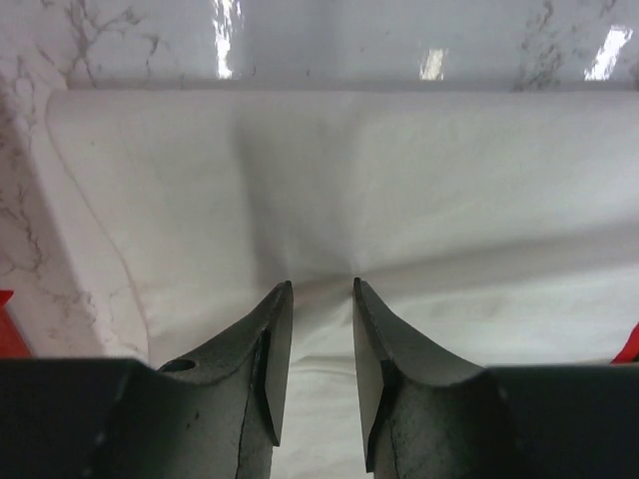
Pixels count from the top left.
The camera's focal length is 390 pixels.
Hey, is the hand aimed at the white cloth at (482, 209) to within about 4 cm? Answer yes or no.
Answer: No.
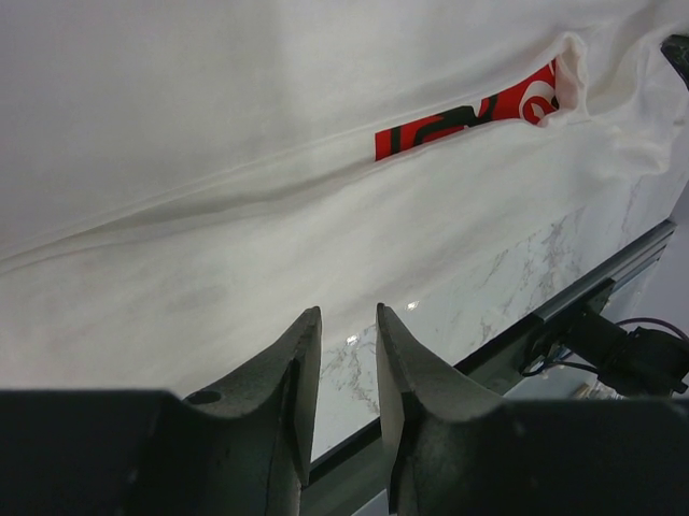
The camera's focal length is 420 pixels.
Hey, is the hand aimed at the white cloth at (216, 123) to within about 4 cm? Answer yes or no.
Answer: No.
